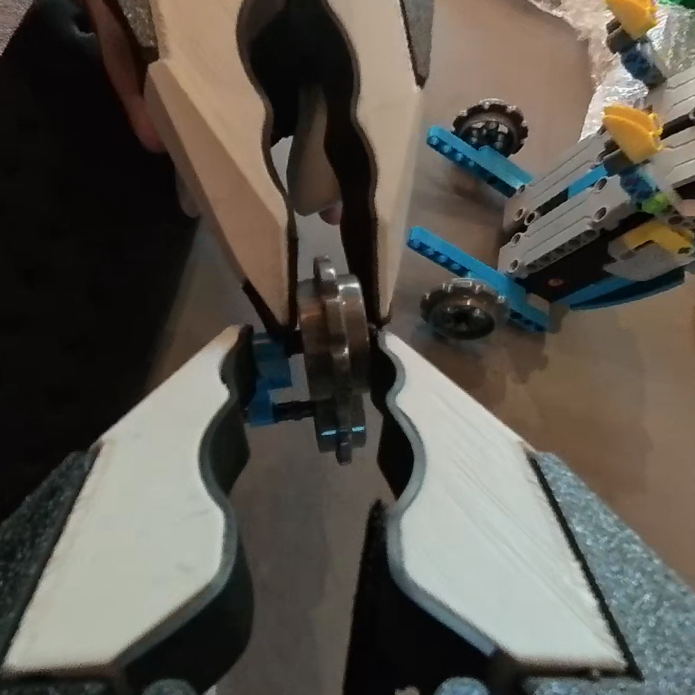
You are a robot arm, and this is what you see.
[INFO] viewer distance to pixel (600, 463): 28.3cm.
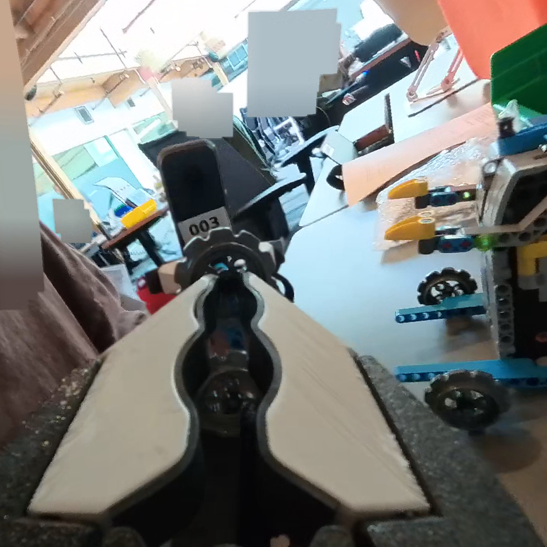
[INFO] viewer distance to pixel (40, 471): 6.2cm.
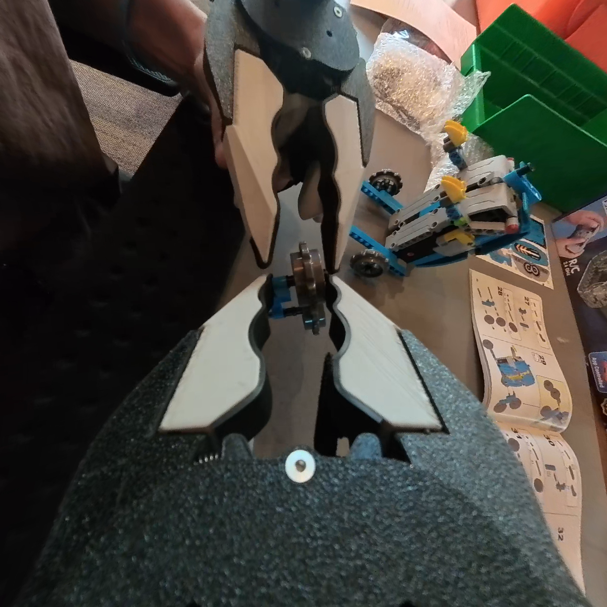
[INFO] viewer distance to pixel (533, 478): 26.2cm.
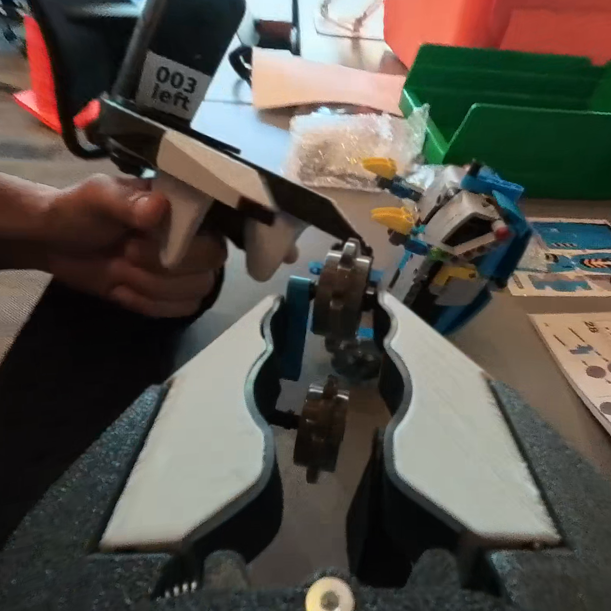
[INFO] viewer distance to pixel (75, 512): 6.7cm.
